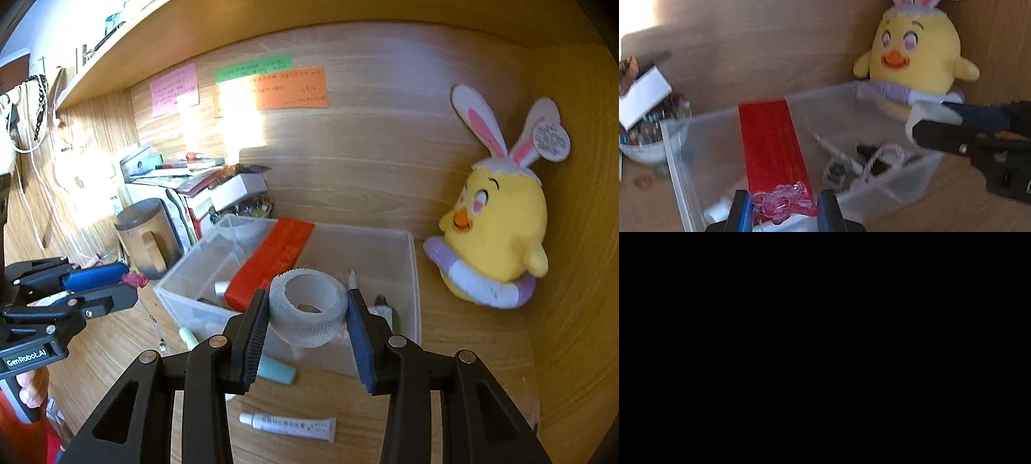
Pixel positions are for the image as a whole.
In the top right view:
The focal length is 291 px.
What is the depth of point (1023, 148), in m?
0.12
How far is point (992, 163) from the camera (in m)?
0.12
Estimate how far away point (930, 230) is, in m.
0.27
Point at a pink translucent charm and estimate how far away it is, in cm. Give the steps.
Position in the image: (784, 201)
Opposite edges: (778, 184), (787, 219)
Size in pixels = √((787 − 778)² + (219 − 184)²) = 36 px
Physical size ≈ 1.7 cm
Depth = focal length × physical size ÷ size in pixels = 291 × 1.7 ÷ 36 = 13.7 cm
